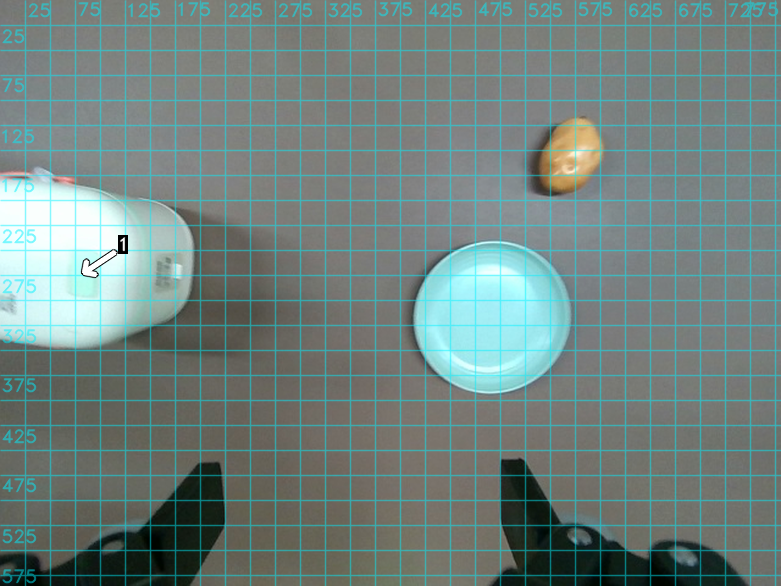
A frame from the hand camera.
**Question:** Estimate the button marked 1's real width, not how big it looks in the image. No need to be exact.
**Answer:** 3 centimeters

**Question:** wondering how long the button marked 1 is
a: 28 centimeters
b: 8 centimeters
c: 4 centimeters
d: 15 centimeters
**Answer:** c: 4 centimeters

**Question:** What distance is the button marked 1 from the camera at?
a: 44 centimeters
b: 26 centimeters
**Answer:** a: 44 centimeters

